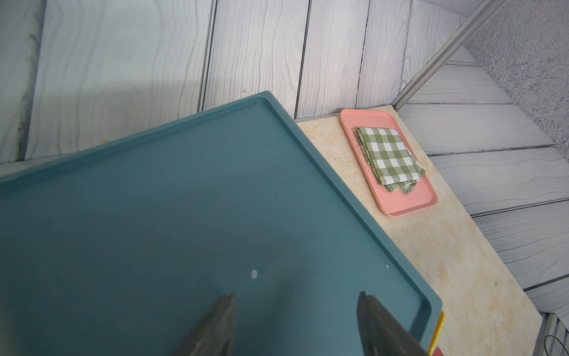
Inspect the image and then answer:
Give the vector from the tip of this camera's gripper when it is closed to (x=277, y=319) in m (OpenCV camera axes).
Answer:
(-0.007, 0.011, 0.006)

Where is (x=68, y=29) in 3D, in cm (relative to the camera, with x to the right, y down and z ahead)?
(-22.2, -14.9, 20.0)

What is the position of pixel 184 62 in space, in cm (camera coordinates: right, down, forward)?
(-14.8, -16.3, 27.5)

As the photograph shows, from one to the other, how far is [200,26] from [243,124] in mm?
191

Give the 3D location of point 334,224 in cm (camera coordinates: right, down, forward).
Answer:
(3.0, 2.4, 14.0)

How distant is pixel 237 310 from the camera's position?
0.100 m

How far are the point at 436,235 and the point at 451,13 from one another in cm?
50.2

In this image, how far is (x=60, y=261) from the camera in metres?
0.085

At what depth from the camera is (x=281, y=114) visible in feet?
0.546

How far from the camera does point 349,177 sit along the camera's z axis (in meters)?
0.480

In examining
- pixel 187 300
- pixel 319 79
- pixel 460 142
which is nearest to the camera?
pixel 187 300

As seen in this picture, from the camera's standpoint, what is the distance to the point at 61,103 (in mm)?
243

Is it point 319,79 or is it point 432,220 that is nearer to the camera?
point 319,79

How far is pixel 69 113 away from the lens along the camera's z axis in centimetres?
25.5

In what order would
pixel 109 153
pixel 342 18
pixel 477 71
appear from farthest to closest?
1. pixel 477 71
2. pixel 342 18
3. pixel 109 153

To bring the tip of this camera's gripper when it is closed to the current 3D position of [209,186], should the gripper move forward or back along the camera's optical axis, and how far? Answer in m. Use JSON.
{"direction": "forward", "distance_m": 0.032}

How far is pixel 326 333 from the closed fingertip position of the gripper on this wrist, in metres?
0.034

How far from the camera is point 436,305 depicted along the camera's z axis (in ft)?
0.448

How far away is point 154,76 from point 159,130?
203 mm

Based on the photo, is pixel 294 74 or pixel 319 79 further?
pixel 319 79

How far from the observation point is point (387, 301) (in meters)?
0.128

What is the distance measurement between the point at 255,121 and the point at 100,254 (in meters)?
0.119

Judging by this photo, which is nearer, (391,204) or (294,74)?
(294,74)

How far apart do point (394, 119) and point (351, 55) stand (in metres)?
0.286

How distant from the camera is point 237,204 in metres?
0.121

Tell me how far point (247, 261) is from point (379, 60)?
1.829 ft

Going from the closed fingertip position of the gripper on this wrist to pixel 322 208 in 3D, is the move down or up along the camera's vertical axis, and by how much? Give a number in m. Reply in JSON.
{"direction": "up", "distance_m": 0.037}
